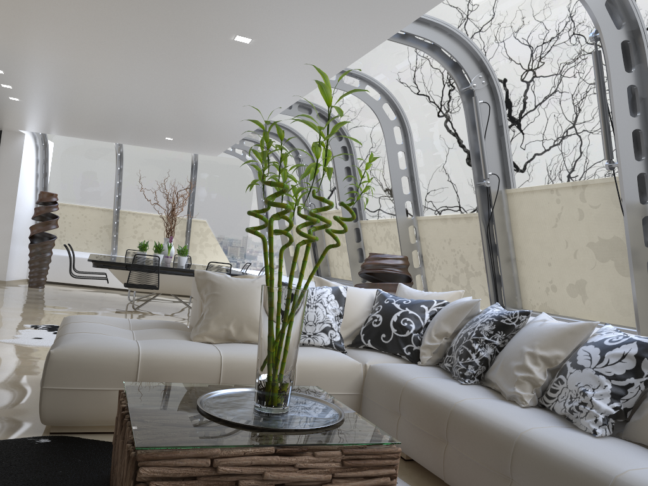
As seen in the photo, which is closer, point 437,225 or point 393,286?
point 393,286

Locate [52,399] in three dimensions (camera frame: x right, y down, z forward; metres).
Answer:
(-1.41, 0.81, 2.90)

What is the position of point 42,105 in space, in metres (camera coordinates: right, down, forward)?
(-4.12, -2.01, 8.21)

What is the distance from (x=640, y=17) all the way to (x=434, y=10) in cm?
158

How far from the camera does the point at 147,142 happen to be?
10.3 meters

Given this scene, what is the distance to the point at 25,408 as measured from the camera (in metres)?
3.36

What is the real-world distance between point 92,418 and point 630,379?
2.62 m

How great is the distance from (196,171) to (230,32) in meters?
7.67

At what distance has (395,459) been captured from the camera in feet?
6.90

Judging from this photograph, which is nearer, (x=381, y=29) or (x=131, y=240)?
(x=381, y=29)

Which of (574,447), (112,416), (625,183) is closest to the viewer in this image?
(574,447)

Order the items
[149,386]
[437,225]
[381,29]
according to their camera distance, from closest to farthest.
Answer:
[149,386], [381,29], [437,225]

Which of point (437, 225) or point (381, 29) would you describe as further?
point (437, 225)

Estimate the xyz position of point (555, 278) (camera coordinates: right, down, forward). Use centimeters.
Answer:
(197, 30, 477)

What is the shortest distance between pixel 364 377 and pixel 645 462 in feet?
5.98

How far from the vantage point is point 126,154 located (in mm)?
11864

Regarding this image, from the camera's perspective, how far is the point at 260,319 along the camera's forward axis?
2.36 metres

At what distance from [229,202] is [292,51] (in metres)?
7.68

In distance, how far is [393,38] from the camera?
15.8 feet

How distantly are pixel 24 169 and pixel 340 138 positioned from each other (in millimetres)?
6725

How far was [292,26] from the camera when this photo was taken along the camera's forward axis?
14.6 ft

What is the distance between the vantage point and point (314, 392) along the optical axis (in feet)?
9.10

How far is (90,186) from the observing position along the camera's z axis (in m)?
12.0
